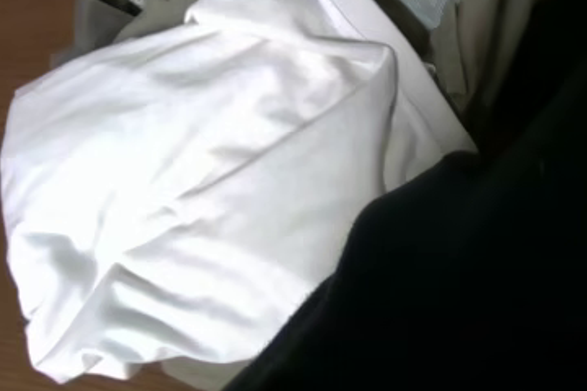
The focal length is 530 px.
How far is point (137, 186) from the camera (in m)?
0.273
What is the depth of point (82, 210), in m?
0.275
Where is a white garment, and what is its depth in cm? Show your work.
Pixel: (209, 144)
Edges: (20, 293), (413, 52)
Size in pixels = √((413 - 20)² + (293 - 52)²) = 461 px
Actual size ≈ 23.5 cm
Depth = focal length × actual size / size in pixels = 530 × 23.5 / 461 = 27.0 cm
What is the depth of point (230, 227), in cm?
25.5
